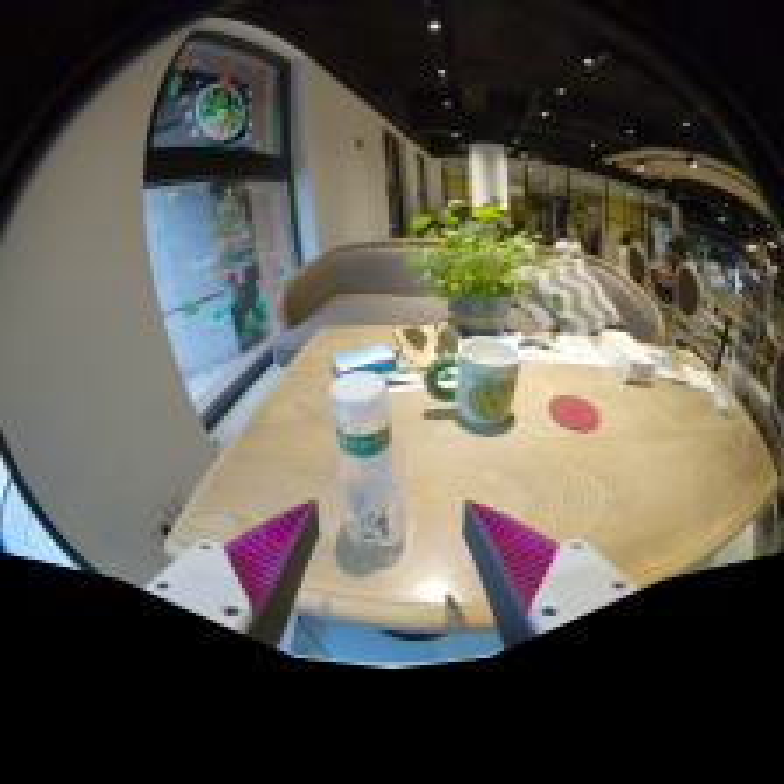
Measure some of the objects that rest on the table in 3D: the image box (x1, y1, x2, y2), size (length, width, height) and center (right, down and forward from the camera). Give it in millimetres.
- clear plastic bottle: [329, 371, 406, 546]; [51, 46, 160]; [-15, 69, 234] mm

